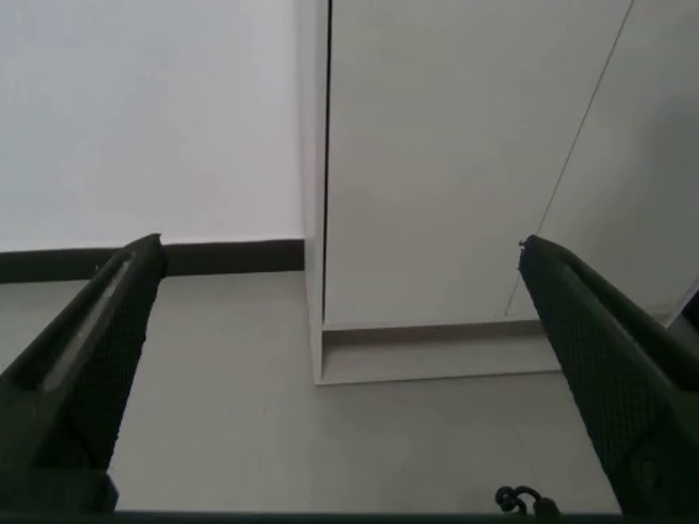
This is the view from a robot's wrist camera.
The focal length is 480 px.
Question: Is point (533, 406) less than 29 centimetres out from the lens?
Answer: nope

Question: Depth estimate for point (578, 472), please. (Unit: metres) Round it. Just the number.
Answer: 0.63

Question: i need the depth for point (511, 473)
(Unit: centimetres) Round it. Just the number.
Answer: 62

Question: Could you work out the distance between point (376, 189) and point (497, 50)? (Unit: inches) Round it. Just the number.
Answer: 6

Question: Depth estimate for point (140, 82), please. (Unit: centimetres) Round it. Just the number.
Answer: 61

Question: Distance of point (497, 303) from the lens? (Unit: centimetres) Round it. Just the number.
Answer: 61

